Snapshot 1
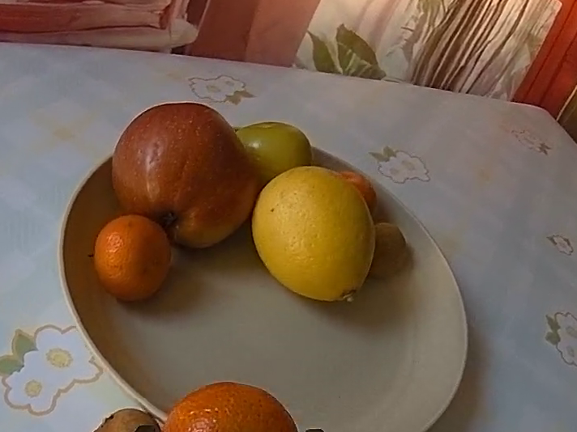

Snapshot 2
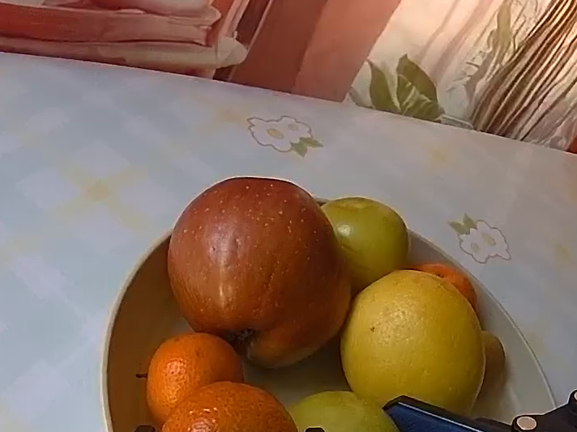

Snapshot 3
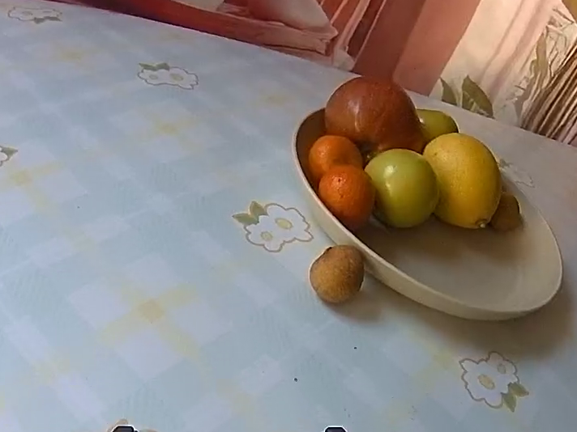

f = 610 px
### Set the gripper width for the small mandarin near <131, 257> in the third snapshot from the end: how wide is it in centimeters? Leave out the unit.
3.4

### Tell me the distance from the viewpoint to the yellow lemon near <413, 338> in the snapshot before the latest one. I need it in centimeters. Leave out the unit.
20.2

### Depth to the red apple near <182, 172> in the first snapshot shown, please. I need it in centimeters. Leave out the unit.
25.6

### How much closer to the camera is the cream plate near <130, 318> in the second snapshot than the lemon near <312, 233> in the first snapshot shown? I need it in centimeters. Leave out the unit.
5.6

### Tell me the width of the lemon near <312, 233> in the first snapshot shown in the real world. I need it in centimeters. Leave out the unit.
5.4

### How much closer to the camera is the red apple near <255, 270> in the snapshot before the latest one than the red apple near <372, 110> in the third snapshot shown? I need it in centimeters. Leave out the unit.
15.7

